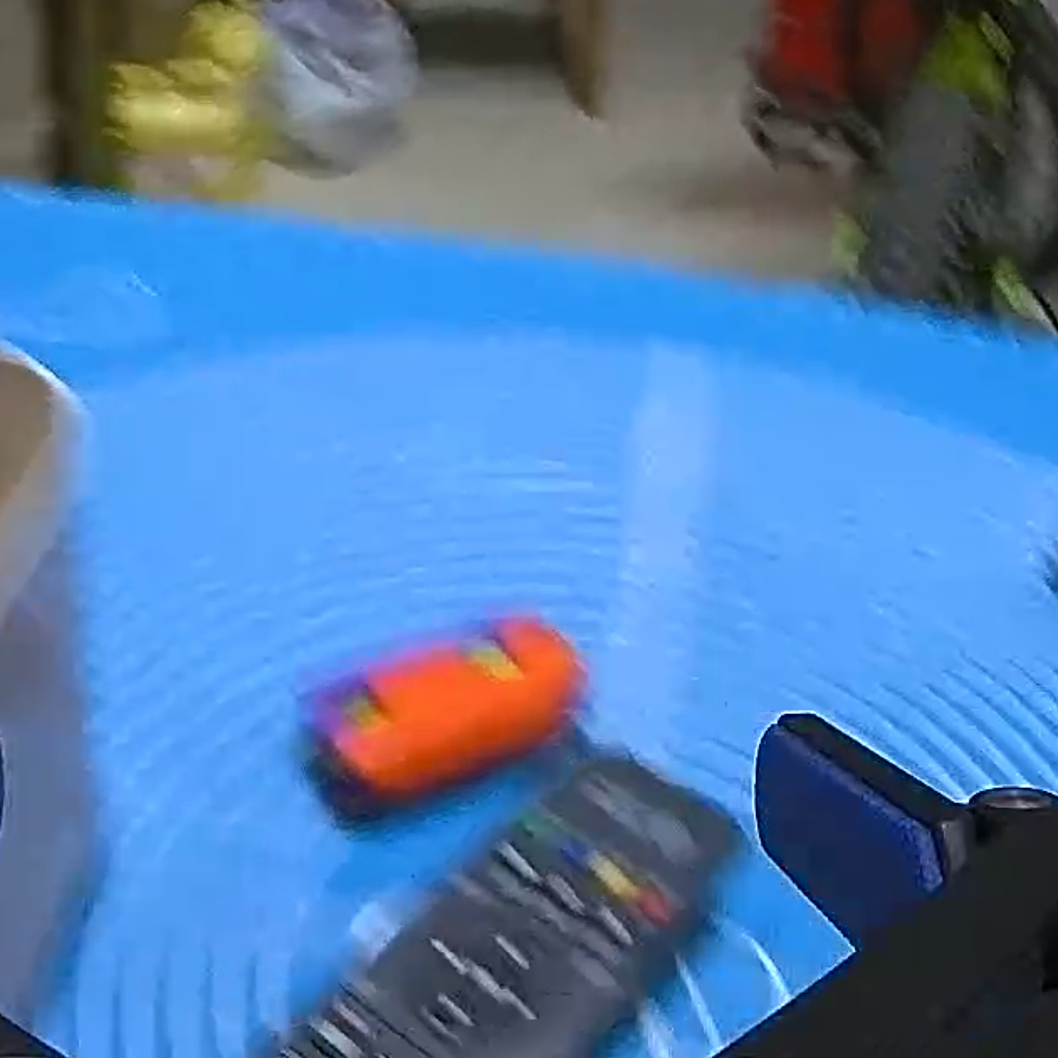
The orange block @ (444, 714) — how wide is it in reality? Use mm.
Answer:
38 millimeters
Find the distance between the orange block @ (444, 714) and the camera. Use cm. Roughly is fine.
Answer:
30 centimeters
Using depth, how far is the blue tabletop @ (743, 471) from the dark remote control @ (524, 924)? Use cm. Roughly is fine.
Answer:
21 centimeters
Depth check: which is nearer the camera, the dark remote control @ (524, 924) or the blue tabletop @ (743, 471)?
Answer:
The dark remote control
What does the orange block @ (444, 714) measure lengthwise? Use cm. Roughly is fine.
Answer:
7 centimeters
